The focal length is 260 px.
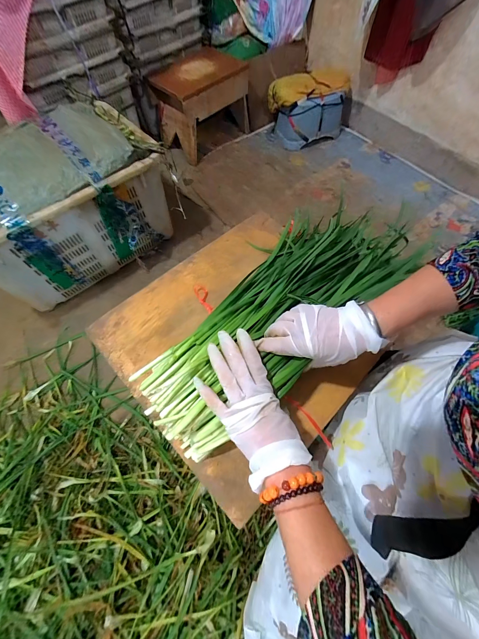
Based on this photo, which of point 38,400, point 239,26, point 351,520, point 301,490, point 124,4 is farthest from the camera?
point 239,26

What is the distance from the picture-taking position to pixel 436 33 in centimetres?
92.3

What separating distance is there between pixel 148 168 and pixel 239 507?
35.09 inches

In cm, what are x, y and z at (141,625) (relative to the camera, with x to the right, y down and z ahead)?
(-20.2, 62.7, 53.3)

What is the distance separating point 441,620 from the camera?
0.298m

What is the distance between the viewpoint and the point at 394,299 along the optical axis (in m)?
0.309

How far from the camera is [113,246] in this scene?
93.3cm

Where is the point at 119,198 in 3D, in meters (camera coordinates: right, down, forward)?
(-0.370, -0.374, 0.805)

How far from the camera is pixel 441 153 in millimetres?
1132

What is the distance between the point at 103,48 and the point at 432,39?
3.870 feet

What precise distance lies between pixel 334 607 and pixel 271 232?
54.4 cm

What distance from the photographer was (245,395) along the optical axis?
0.999 feet

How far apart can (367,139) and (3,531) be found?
1.960 metres

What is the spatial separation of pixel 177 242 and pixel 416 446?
1.040 metres

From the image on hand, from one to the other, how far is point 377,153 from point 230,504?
1581 mm

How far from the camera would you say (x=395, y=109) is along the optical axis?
3.769ft

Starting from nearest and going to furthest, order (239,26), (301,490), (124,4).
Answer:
(301,490) → (124,4) → (239,26)

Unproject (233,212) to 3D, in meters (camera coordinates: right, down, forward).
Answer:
(-0.025, -0.484, 1.179)

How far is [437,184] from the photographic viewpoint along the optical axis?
116.4 centimetres

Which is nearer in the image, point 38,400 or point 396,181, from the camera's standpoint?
point 38,400

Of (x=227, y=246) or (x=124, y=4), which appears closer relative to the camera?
(x=227, y=246)

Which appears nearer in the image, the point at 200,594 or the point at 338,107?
the point at 200,594

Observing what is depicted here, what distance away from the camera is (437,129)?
110.0cm
